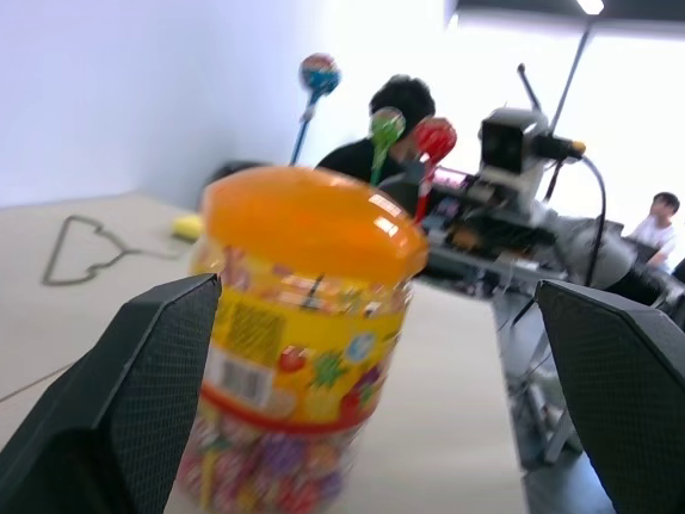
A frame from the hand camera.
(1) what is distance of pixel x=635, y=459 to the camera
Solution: around 6.8 centimeters
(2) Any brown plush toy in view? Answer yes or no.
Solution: no
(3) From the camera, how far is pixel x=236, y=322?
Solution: around 25.2 centimeters
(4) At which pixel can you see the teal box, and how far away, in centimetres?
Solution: I don't see the teal box anywhere in the frame.
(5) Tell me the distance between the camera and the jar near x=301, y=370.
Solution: around 25.2 centimeters
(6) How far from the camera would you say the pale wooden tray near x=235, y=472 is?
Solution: This photo doesn't show any pale wooden tray.
